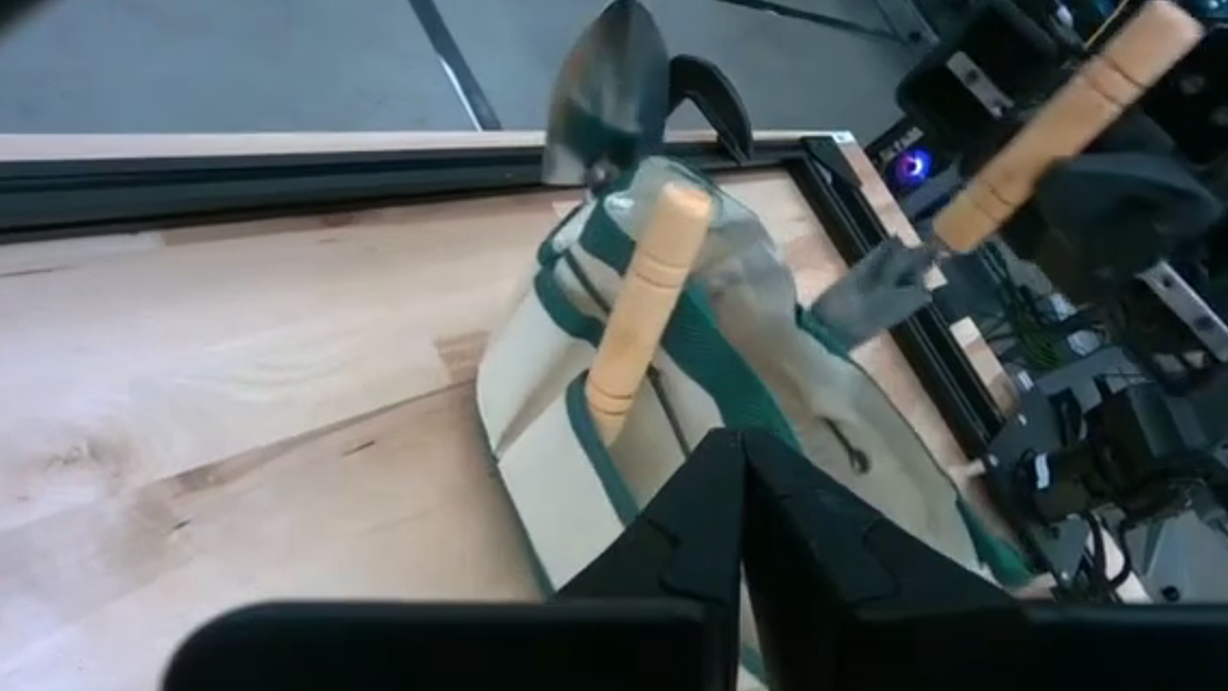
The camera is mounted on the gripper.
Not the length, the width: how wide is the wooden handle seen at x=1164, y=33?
around 1.9 cm
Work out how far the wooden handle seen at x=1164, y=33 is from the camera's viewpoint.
around 20.5 cm
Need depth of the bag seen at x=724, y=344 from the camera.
around 21.1 cm
